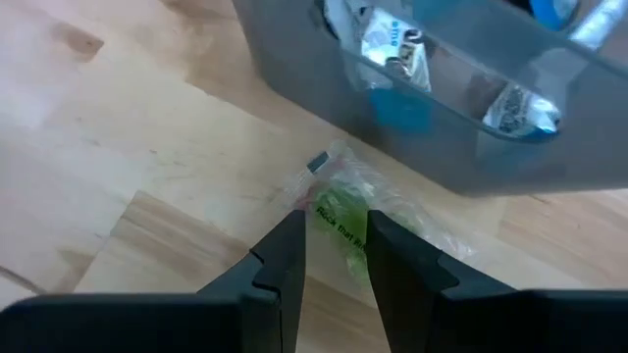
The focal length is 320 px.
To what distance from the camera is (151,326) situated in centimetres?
3.5

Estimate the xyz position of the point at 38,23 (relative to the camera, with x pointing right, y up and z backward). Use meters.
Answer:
(-0.108, 0.060, -0.125)

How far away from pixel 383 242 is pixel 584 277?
0.318ft

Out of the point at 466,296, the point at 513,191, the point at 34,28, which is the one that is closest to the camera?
the point at 466,296

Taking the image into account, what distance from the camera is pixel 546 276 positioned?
12.1 centimetres

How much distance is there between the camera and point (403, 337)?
0.074 metres

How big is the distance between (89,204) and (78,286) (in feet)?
0.090

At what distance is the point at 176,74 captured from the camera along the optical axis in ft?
0.412

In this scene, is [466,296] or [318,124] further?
[318,124]

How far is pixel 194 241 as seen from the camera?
11.2 centimetres

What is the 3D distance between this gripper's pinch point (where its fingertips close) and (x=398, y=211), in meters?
0.025

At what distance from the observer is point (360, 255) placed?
112 millimetres

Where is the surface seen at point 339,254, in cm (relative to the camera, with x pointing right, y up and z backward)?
(0.9, -2.8, -11.3)

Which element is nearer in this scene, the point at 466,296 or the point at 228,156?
the point at 466,296

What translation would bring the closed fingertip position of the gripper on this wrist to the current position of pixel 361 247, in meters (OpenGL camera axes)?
(0.007, -0.007, -0.003)

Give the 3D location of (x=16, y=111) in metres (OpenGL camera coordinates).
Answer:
(-0.109, 0.023, -0.116)

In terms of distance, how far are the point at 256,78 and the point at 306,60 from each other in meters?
0.041

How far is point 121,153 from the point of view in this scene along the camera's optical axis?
4.58 inches

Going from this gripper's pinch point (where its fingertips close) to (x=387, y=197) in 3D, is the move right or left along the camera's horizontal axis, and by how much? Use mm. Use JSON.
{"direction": "right", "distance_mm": 18}

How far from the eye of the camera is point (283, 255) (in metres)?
0.073

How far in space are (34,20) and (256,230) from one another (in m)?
0.121

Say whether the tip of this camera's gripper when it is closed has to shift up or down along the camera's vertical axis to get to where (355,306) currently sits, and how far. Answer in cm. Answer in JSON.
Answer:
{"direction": "down", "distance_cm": 2.8}

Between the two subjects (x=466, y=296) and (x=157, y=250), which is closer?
(x=466, y=296)

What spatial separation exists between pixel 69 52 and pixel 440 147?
14.2 cm

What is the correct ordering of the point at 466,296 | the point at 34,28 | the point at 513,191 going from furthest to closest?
the point at 34,28 → the point at 513,191 → the point at 466,296

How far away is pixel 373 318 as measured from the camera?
0.367ft

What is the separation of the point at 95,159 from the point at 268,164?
6.2 centimetres
